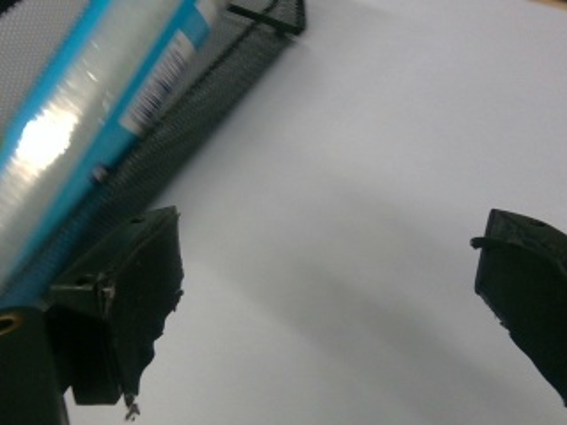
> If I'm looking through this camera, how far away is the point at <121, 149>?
21.7cm
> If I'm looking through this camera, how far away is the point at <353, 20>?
33.0cm
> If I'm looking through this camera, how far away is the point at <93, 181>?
21.1cm
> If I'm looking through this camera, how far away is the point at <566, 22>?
30.1cm
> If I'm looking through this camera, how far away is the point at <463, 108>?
27.7cm
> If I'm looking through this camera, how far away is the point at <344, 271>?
23.5cm
